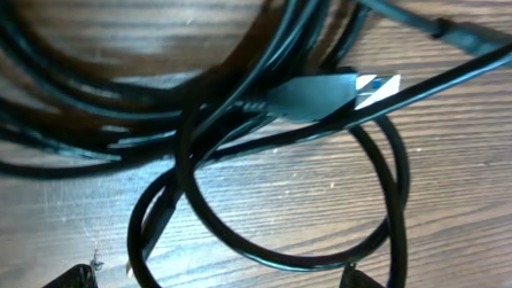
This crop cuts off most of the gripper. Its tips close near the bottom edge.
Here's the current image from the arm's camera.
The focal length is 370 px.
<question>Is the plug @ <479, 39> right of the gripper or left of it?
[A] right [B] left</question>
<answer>A</answer>
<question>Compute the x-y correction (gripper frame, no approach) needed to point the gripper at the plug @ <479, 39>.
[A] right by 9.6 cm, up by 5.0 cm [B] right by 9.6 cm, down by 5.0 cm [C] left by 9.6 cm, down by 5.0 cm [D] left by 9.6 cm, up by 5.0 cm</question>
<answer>A</answer>
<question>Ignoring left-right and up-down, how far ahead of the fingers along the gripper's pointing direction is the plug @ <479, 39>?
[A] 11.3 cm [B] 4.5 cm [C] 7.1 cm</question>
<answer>C</answer>
